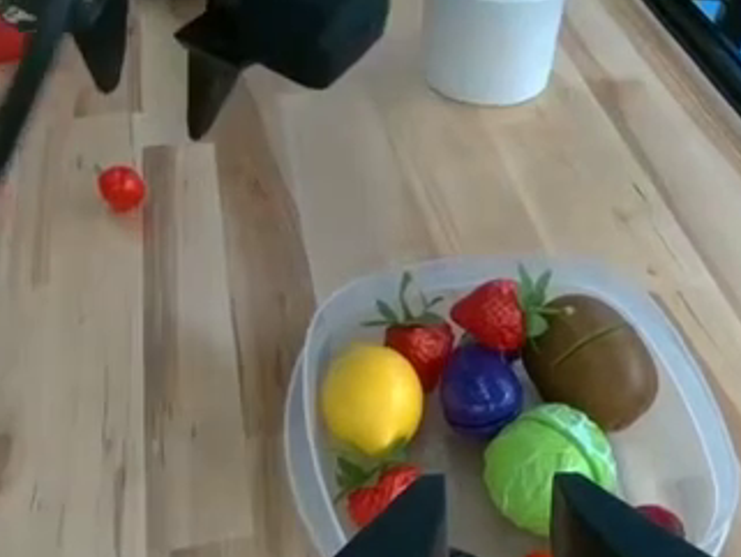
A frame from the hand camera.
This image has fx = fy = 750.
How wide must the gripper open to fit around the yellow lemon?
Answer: Roughly 4.2cm
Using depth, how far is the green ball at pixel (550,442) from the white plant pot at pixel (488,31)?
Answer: Roughly 31.3cm
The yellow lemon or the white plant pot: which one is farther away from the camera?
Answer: The white plant pot
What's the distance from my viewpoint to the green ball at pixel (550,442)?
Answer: Roughly 29.5cm
